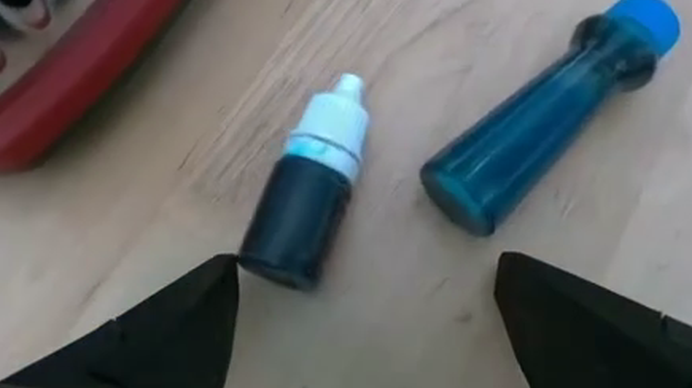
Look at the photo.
In this photo, which way should my eyes move to go from the light blue cap near (641, 7) to the small bottle near (306, 196), left or right?

left

To push the light blue cap near (641, 7) away from the small bottle near (306, 196), which side of the light blue cap near (641, 7) does my hand go on, left or right, from the camera's view?

left

Does a band rising from the image's bottom edge touch the light blue cap near (641, 7) before it touches the white cap near (326, 137)?

no

